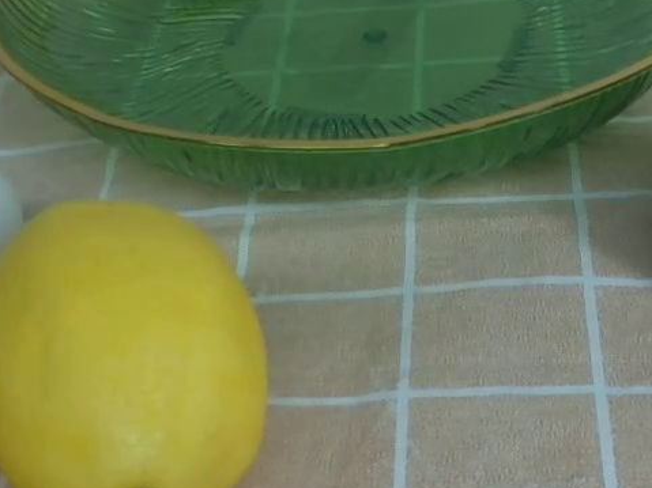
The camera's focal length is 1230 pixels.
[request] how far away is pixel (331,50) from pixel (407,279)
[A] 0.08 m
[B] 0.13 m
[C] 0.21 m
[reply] B
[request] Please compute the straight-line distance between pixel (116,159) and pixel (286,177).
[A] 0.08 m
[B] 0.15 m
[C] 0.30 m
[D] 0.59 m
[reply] A
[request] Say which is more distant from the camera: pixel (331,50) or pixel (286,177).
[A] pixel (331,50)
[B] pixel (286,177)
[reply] A
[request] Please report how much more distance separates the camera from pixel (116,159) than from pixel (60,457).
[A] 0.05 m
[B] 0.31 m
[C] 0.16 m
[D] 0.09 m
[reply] C
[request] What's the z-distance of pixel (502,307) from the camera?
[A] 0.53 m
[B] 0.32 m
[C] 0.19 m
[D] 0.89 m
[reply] B
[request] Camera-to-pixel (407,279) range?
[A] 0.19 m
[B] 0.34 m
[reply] B
